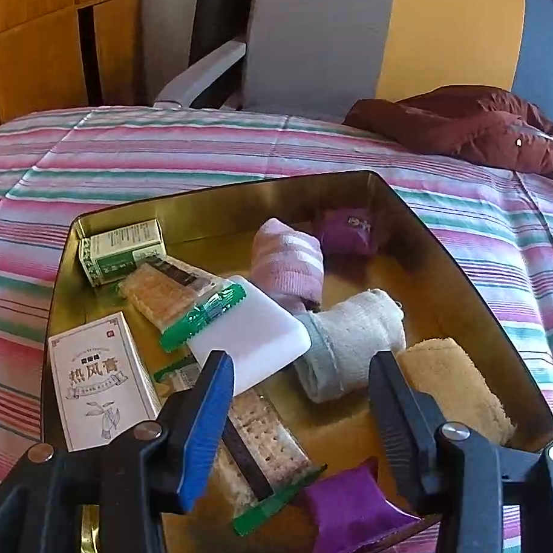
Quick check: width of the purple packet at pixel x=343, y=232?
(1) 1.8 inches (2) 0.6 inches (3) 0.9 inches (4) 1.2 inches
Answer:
1
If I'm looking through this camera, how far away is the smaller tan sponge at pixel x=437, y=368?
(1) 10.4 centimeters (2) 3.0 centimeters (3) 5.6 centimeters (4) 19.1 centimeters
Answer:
4
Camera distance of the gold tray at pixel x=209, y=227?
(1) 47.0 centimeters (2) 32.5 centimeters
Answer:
2
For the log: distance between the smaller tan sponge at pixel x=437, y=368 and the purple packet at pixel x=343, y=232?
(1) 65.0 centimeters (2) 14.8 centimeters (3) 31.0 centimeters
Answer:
2
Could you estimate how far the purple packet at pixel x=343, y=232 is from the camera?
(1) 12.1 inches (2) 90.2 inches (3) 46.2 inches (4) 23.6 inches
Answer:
1
